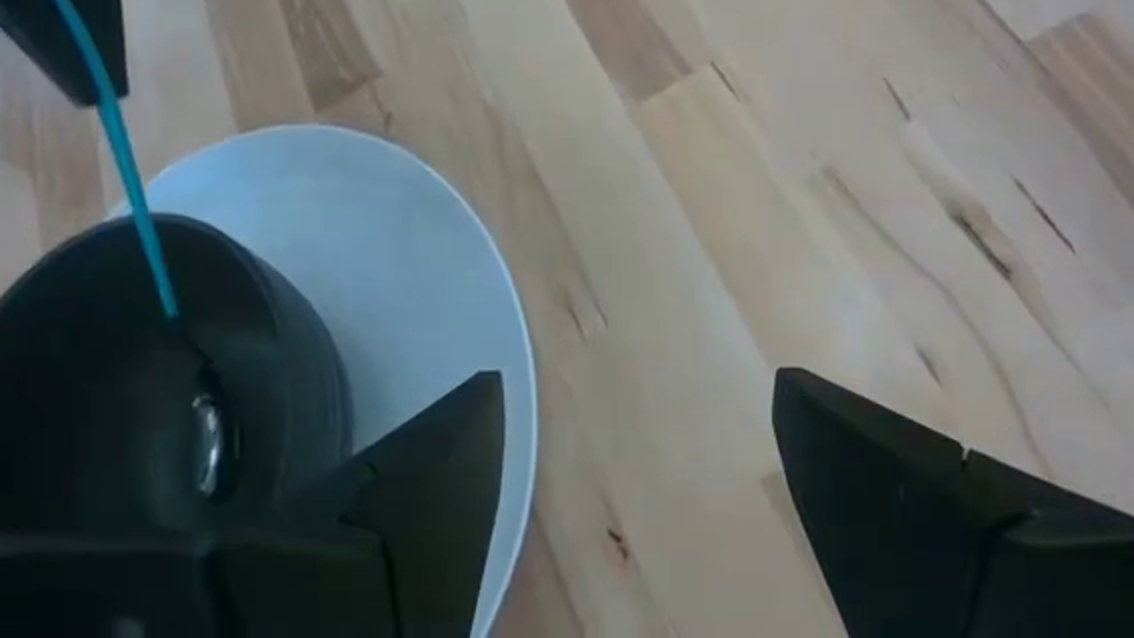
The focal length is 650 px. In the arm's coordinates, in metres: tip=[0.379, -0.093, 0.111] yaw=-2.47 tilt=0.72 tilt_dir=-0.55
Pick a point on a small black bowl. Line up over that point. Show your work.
Small black bowl: pixel (71, 427)
Spot straight below the gripper: (713, 443)
Error right in the image ≈ -0.239 m
Error up in the image ≈ 0.007 m
Image right, in the arm's axes = (cos(yaw), sin(yaw)) = (cos(-2.47), sin(-2.47)) = (-0.783, -0.622)
Image up, in the arm's axes = (-sin(yaw), cos(yaw)) = (0.622, -0.783)
Move = error right × image right + error up × image up = -0.239 × (-0.783, -0.622) + 0.007 × (0.622, -0.783) = (0.191, 0.143) m
Goal = tip + move = (0.379, -0.093) + (0.191, 0.143) = (0.570, 0.050) m
Distance to move = √(0.191² + 0.143²) = 0.239 m
Already lined up (within 0.02 m)? 0.239 ≥ 0.02, so no
